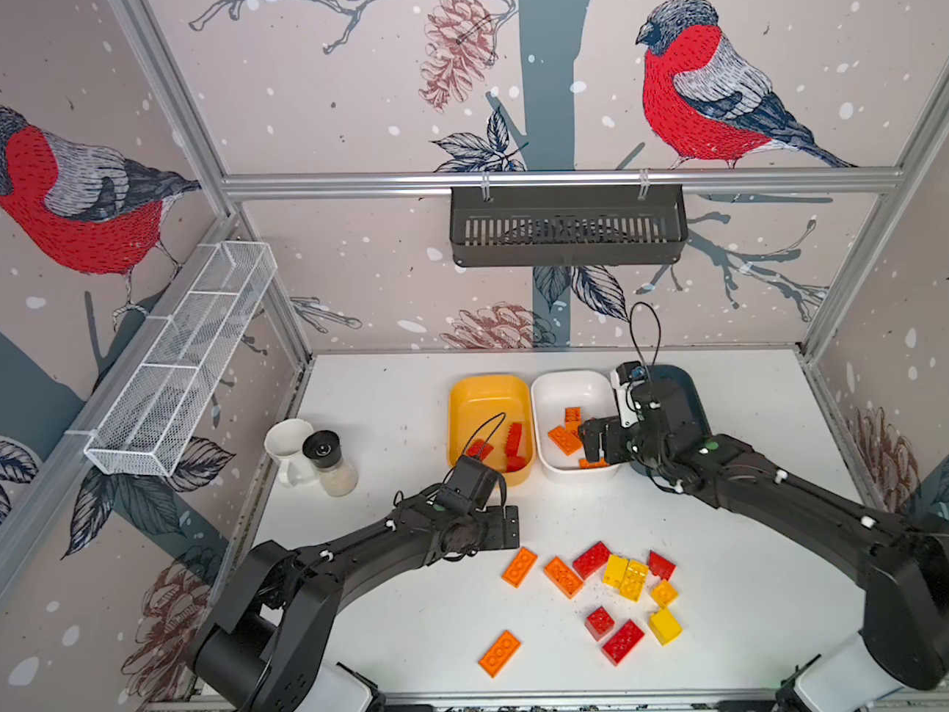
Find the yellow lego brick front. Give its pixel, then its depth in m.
(665, 627), 0.827 m
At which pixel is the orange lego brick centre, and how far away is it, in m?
(557, 570), 0.898 m
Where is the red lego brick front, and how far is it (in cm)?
(621, 645), 81.6 cm
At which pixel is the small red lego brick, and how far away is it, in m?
(599, 623), 0.811 m
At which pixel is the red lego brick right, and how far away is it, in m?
(661, 567), 0.882 m
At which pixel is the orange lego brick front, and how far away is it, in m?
(500, 652), 0.814 m
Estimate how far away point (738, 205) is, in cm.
100.5
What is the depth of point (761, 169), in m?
0.951
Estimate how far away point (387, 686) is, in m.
0.811
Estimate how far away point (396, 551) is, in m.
0.567
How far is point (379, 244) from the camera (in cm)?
107.1
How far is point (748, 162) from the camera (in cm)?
94.9
